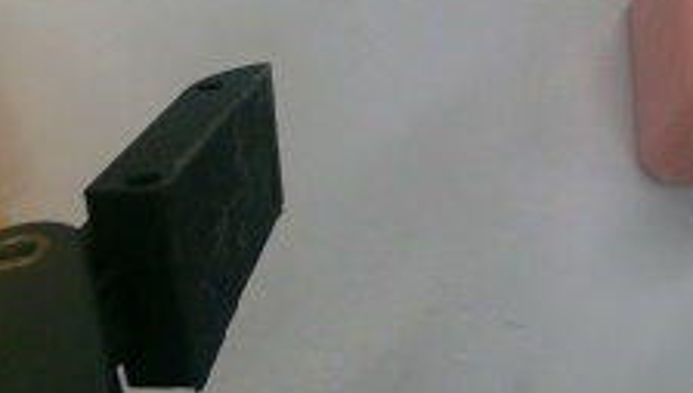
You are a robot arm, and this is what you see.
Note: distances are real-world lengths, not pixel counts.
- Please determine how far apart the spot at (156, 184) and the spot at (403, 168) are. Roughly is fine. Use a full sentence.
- The estimated distance from the spot at (403, 168) to the spot at (156, 184) is 14 cm.
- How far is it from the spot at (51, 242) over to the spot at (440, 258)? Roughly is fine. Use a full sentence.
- Taking depth into account, the spot at (51, 242) and the spot at (440, 258) are 13 cm apart.
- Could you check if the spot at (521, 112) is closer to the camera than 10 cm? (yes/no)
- No.
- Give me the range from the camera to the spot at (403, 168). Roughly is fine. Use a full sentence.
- Looking through the camera, the spot at (403, 168) is about 21 cm away.
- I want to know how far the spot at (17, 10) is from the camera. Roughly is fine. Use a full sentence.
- Measured from the camera, the spot at (17, 10) is 24 cm away.
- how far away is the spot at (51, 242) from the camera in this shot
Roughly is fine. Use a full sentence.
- In camera coordinates, the spot at (51, 242) has a depth of 8 cm.
